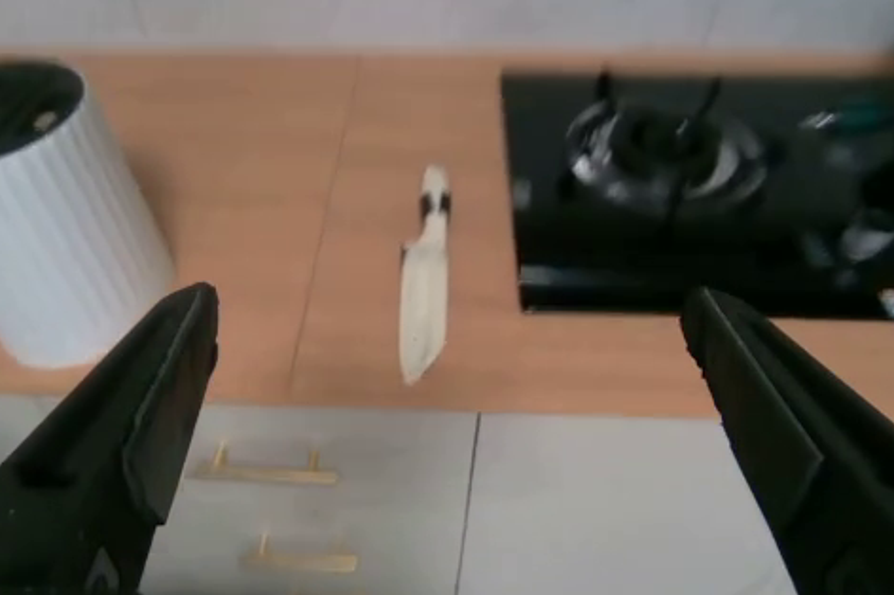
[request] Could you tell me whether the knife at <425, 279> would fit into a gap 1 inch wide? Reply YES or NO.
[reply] NO
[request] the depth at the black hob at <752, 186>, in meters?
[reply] approx. 0.649 meters
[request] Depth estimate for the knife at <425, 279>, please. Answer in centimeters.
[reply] approx. 56.0 centimeters
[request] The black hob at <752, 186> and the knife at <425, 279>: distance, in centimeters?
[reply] approx. 37.6 centimeters
